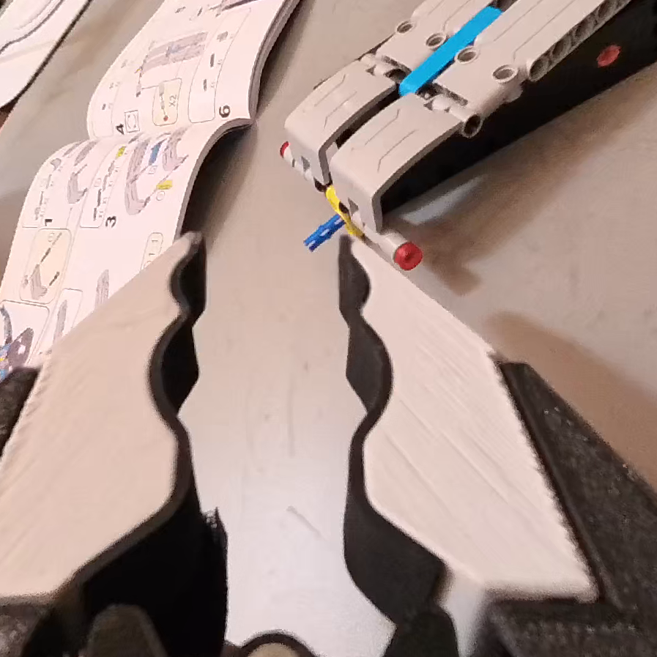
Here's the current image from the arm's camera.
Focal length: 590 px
Please identify which of the surface at (171, 532) and the surface at (253, 407) is nearest the camera.
The surface at (171, 532)
Please identify which of the surface at (550, 342) and the surface at (149, 91) is nearest the camera.
The surface at (550, 342)
Please identify which of the surface at (15, 25) and the surface at (312, 614) is nearest the camera.
The surface at (312, 614)
Looking at this photo, what's the depth of the surface at (489, 110)?
6.7 in
